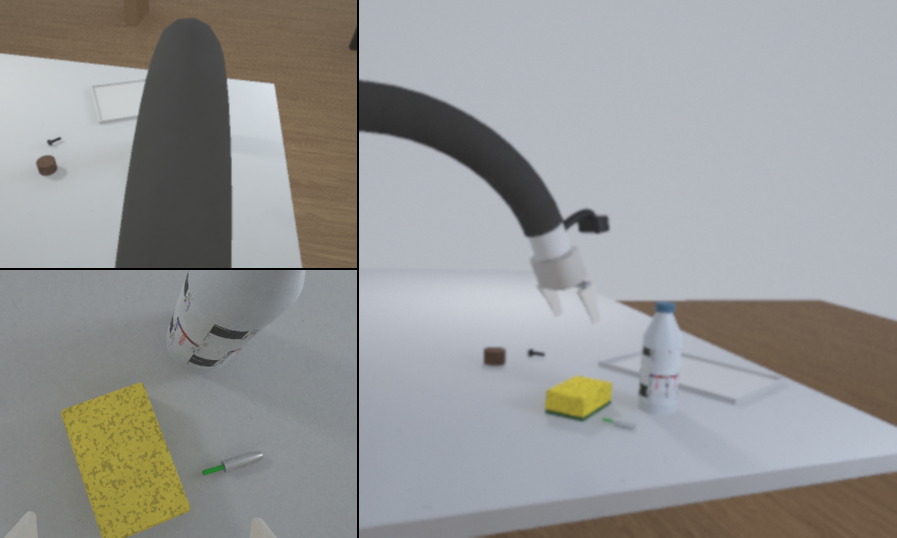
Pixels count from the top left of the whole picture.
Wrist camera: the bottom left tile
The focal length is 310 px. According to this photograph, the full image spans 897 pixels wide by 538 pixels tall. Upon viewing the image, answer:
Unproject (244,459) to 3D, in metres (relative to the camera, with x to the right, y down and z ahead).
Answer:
(0.052, 0.044, 0.262)

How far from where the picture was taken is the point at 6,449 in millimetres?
240

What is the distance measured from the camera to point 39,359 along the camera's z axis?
0.834ft

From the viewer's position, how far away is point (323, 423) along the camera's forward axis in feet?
0.947

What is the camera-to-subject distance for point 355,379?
30.0cm

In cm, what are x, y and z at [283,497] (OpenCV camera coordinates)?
(8.5, 7.6, 27.3)

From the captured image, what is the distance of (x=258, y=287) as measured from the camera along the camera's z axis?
15.0 cm

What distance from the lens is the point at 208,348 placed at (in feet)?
0.700

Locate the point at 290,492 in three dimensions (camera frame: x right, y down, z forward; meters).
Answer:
(0.091, 0.073, 0.275)

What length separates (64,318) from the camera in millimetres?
263

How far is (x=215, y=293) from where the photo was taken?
15.9cm

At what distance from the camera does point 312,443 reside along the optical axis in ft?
0.933
